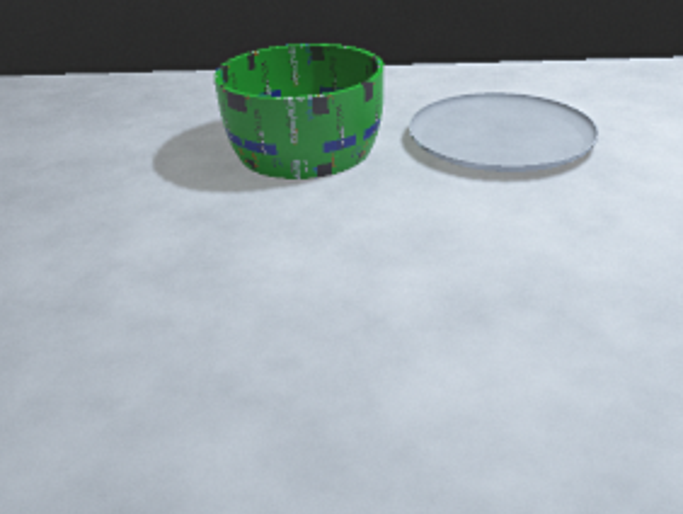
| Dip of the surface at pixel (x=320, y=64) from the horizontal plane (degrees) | 88 deg |
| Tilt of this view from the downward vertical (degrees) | 56 deg |
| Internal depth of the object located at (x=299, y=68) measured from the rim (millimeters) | 69mm |
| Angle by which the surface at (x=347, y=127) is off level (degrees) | 84 deg |
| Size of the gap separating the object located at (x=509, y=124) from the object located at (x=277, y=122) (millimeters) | 26mm |
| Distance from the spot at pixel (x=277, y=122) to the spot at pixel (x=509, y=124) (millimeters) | 222mm |
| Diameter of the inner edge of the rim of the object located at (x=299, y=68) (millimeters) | 129mm |
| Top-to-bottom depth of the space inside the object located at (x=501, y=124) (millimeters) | 10mm |
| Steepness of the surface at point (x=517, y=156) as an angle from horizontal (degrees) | 7 deg |
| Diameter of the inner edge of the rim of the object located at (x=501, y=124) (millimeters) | 155mm |
